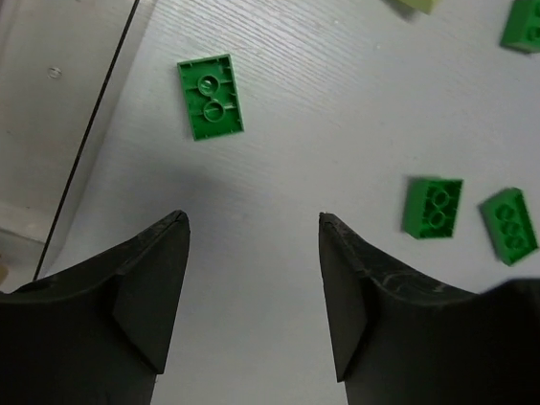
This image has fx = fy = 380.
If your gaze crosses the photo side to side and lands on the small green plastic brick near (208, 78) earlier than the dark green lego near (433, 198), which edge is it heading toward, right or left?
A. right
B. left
A
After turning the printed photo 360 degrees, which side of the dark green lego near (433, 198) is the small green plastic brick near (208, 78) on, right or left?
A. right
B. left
B
